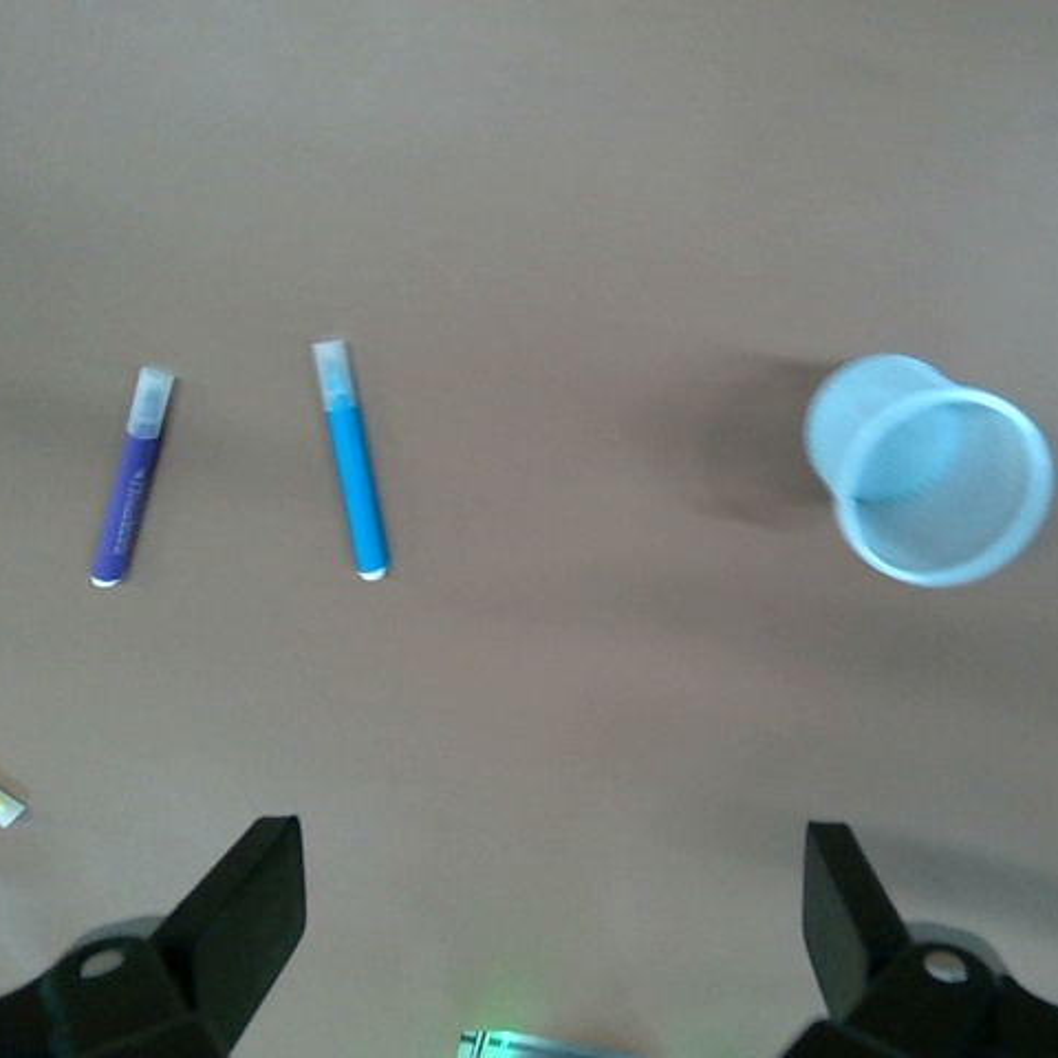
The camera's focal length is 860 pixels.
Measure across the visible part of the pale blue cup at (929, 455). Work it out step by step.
True size ≈ 8.9 cm
Endpoints: (877, 570), (961, 385)
Apparent size = √((961 − 877)² + (570 − 385)²) = 203 px
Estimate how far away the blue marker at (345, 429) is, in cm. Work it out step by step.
True size ≈ 13.0 cm
Endpoints: (328, 342), (376, 578)
Apparent size = √((376 − 328)² + (578 − 342)²) = 241 px
Distance = focal length × true size / apparent size = 860 × 13.0 / 241 = 46.4 cm
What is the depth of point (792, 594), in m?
0.49
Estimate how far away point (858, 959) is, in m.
0.12
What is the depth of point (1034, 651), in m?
0.51
